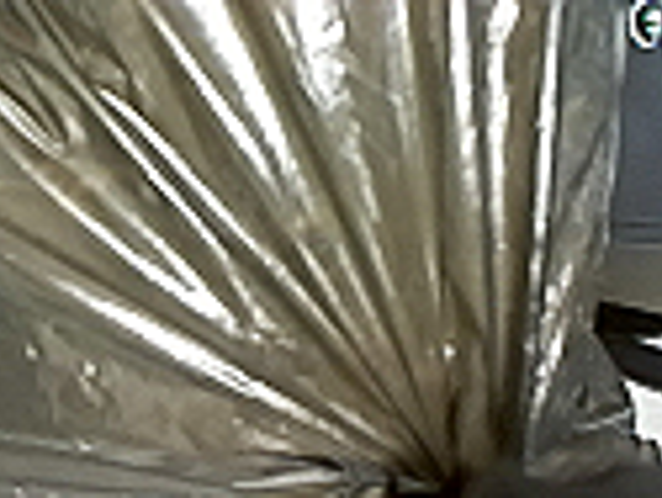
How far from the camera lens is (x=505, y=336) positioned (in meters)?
0.127

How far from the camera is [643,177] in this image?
1.697ft

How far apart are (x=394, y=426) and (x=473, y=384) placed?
0.024 meters

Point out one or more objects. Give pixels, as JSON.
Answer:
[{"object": "trash bag", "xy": [299, 241]}]

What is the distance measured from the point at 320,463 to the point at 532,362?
64 millimetres

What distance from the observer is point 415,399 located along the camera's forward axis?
128 mm

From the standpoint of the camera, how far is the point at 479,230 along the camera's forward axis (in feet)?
0.416

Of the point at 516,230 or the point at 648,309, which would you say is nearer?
the point at 516,230

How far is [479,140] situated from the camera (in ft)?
0.417

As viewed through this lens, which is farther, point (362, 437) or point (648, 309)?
point (648, 309)

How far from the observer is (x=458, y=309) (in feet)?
0.421

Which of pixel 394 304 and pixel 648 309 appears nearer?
pixel 394 304

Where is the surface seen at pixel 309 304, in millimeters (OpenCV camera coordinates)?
(-6, 15, 131)

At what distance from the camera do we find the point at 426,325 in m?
0.128

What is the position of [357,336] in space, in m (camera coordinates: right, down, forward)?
(0.007, 0.023, 0.129)

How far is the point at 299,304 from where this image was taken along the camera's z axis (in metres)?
0.131

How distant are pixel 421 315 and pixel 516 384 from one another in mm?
31

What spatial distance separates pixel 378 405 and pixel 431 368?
0.057ft
